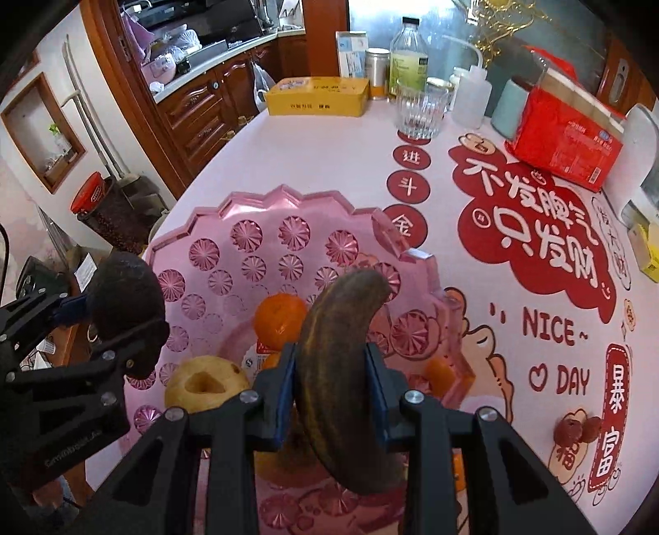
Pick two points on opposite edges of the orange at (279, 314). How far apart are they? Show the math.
Actual span ~ 4.3 cm
Endpoints: (269, 347), (287, 293)
Span in pixels = sqrt((287 - 269)**2 + (347 - 293)**2) = 57 px
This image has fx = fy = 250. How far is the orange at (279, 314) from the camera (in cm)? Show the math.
Depth = focal length * actual span / span in pixels = 250 * 4.3 / 57 = 18.9 cm
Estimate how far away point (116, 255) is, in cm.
11.1
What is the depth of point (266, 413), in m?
0.076
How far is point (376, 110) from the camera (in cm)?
38.0
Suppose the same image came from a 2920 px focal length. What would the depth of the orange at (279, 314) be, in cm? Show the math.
Depth = focal length * actual span / span in pixels = 2920 * 4.3 / 57 = 220.3 cm
